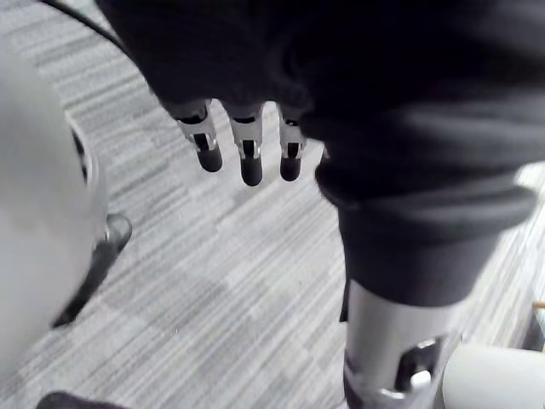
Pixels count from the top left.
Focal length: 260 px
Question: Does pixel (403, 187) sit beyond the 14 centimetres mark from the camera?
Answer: no

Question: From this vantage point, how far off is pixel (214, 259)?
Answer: Somewhere near 62.0 centimetres.

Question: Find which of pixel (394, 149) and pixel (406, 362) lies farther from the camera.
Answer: Pixel (406, 362) is farther.

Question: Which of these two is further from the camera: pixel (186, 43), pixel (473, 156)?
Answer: That would be pixel (186, 43).

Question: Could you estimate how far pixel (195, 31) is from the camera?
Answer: 7.9 centimetres, roughly.

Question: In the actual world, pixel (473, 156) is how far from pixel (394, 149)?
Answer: Best guess: 1.9 centimetres.

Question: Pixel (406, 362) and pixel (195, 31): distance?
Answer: Close to 13.2 centimetres.

